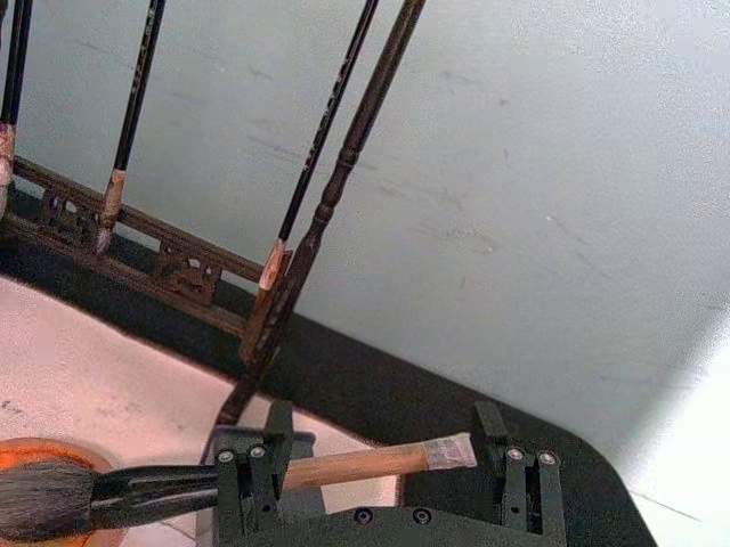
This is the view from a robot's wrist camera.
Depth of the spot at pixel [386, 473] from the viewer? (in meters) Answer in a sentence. Relative to the camera, the spot at pixel [386, 473] sits at a depth of 0.213 m.
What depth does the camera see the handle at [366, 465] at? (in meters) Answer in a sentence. Seen from the camera, the handle at [366, 465] lies at a depth of 0.211 m.
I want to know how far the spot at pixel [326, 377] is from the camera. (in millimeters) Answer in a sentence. In camera coordinates, the spot at pixel [326, 377] has a depth of 423 mm.
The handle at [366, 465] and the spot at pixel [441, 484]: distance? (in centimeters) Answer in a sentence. The segment joining the handle at [366, 465] and the spot at pixel [441, 484] has a length of 17.6 cm.
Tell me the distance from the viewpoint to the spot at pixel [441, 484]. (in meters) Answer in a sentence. The spot at pixel [441, 484] appears at a camera distance of 0.357 m.
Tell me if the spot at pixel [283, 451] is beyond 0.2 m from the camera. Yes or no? no
